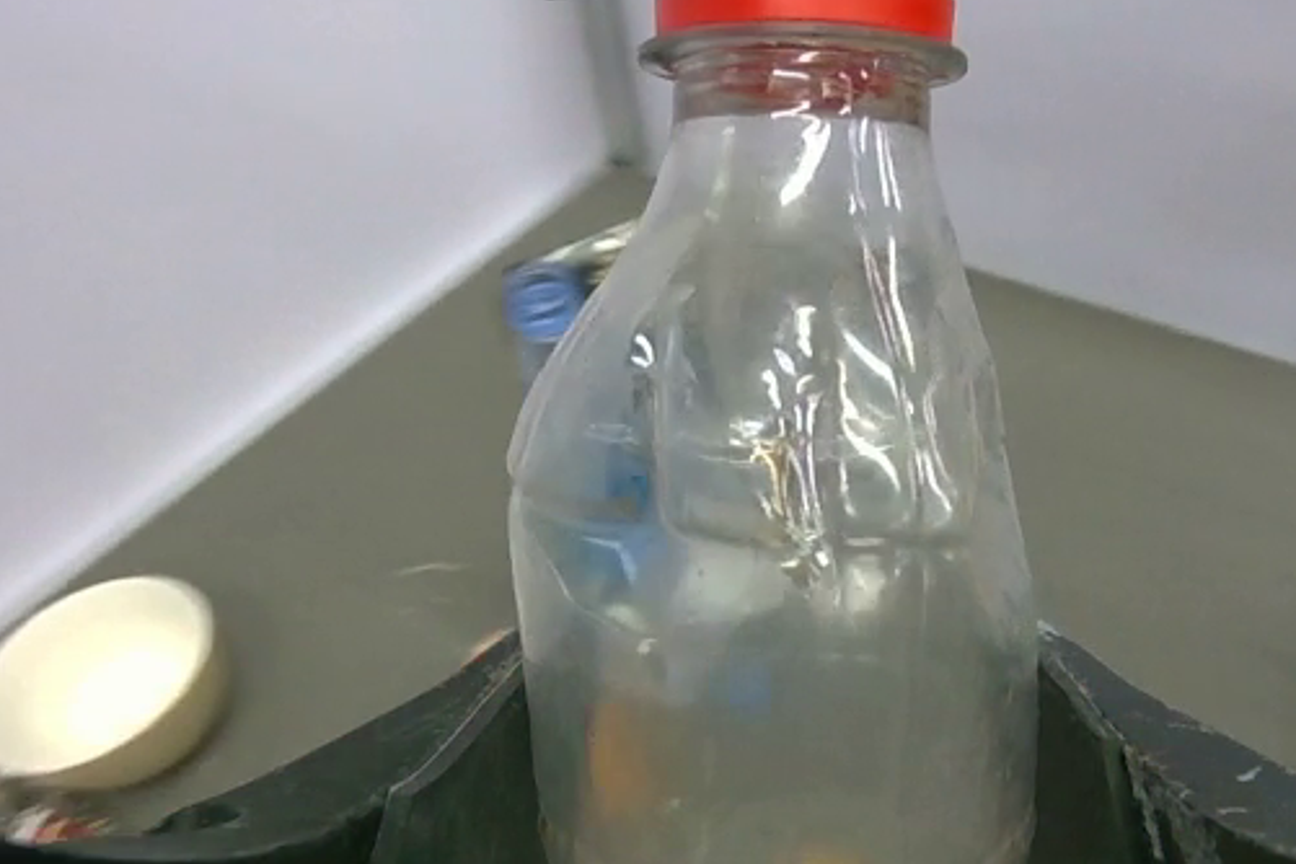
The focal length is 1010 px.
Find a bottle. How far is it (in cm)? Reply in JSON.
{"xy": [772, 523], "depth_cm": 9.2}
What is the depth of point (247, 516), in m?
0.666
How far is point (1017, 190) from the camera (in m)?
0.768
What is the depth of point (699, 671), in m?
0.093
